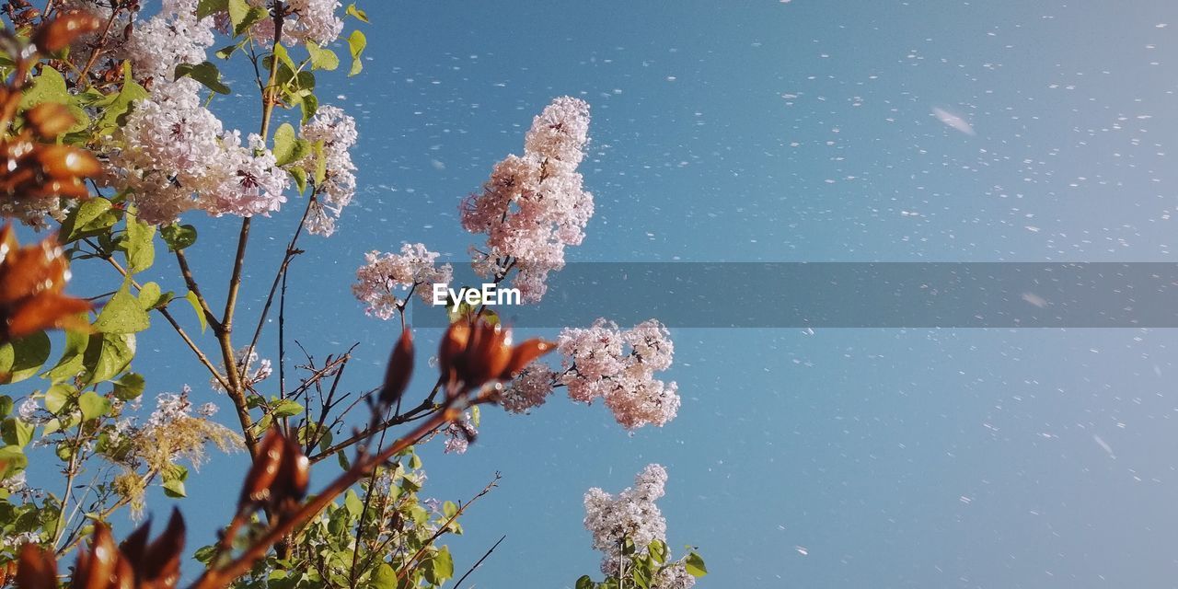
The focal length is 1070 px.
The brown seed pod at pixel 263,470 has a depth from the camera of 0.19 m.
